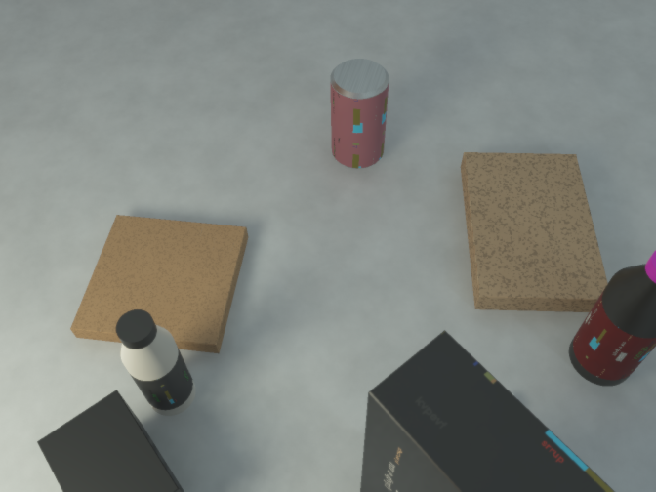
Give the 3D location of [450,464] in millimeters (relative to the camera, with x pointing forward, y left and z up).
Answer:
(322, -62, -110)

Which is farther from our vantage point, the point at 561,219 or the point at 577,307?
the point at 561,219

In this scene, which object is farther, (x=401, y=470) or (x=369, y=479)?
(x=369, y=479)

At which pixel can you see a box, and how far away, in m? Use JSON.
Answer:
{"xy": [530, 233], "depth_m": 0.703}

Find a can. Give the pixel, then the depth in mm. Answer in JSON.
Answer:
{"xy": [358, 112], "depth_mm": 719}

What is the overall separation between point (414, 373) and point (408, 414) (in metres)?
0.024

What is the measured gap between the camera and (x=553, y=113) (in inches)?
33.44

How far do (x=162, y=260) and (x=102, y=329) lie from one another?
3.83 inches

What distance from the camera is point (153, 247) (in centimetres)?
71.1

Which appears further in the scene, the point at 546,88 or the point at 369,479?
the point at 546,88

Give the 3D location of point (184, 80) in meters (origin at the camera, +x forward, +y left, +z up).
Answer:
(0.901, 0.202, 0.232)

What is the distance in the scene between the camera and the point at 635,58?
0.911m

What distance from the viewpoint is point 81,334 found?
0.662 meters

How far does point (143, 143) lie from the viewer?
832 millimetres

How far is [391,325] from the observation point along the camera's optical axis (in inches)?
26.47

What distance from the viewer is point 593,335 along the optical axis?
23.20 inches

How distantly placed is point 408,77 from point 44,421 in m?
0.623

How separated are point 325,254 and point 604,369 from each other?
31.0 centimetres

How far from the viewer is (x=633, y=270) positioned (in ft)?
1.769

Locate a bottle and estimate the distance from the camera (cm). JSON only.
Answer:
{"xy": [155, 363], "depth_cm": 53.9}
